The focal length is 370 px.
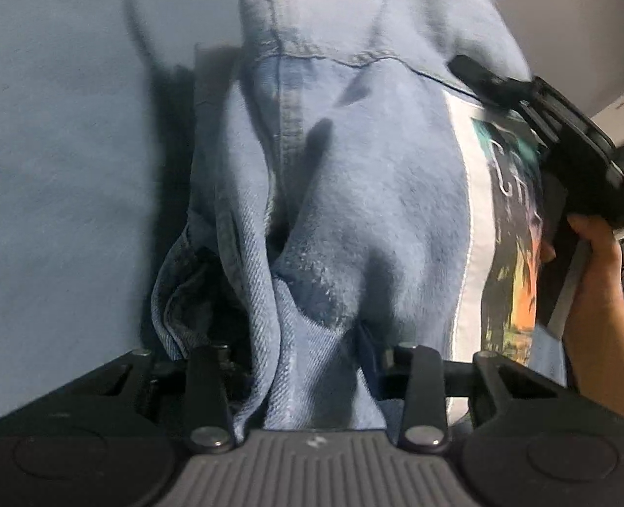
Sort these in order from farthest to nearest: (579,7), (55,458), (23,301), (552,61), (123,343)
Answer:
(552,61)
(579,7)
(123,343)
(23,301)
(55,458)

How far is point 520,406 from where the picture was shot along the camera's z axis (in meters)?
0.064

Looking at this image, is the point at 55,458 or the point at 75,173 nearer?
the point at 55,458

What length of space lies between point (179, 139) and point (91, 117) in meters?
0.071

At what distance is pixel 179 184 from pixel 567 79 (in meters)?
2.739

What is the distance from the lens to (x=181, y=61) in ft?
0.937

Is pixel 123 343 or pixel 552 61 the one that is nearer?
pixel 123 343

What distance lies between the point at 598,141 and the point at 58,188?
1.118 ft

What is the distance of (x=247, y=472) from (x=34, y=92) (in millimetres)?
215

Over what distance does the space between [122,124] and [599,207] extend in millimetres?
352

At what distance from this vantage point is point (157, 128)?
233 millimetres

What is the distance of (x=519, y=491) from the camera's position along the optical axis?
0.041 metres

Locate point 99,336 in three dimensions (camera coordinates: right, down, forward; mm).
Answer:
(-103, 41, 151)

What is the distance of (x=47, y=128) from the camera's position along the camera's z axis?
15.4 centimetres

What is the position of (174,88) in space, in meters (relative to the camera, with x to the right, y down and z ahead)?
(-0.114, -0.135, 0.263)

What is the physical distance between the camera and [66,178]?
16.5cm

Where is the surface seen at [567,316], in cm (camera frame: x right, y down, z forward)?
(20.8, 5.4, 24.0)

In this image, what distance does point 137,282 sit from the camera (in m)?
0.183

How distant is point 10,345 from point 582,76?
2.969 metres

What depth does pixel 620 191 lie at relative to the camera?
186mm

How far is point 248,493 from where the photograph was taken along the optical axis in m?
0.047

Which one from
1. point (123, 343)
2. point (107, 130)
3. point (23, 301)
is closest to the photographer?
point (23, 301)

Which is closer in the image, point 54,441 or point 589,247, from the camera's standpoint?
point 54,441
